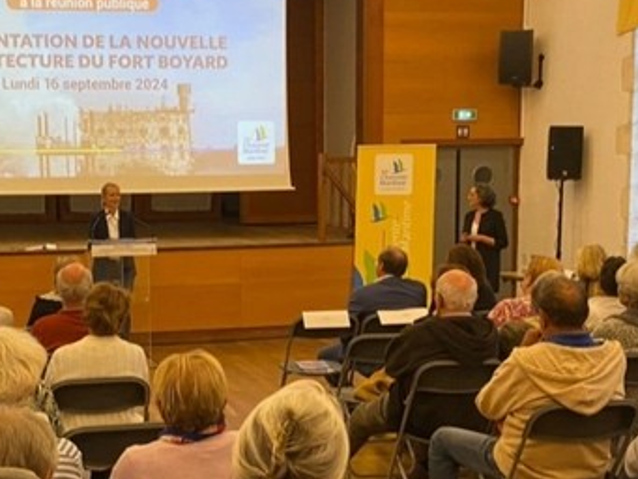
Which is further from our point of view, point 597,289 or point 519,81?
point 519,81

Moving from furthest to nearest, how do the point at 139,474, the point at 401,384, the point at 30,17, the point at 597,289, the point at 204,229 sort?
the point at 204,229, the point at 30,17, the point at 597,289, the point at 401,384, the point at 139,474

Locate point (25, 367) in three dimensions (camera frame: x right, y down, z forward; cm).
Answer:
(-81, 35, 287)

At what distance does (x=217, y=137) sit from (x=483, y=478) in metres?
6.86

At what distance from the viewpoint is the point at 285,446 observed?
6.58 ft

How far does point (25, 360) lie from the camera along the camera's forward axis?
2881 mm

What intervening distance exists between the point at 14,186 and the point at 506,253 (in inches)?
214

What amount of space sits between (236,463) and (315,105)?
12868 millimetres

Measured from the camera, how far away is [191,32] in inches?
418

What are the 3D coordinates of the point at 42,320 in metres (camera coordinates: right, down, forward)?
(-1.33, 0.39, 5.00)

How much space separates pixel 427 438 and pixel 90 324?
5.24 feet

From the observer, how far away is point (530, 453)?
13.0 feet

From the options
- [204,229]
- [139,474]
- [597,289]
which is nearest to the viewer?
[139,474]

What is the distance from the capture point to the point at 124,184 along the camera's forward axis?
10.5 metres

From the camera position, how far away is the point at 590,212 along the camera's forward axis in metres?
11.0

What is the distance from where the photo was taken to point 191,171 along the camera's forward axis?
10.7 metres

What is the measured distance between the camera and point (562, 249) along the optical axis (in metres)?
11.4

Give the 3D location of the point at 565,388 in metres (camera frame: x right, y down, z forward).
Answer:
(0.88, 0.54, 3.92)

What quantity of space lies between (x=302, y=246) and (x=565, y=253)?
2.83 meters

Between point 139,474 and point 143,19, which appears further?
point 143,19

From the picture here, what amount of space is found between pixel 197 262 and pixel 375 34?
315 centimetres

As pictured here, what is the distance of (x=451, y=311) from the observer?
4901 mm

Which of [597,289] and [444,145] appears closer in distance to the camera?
[597,289]
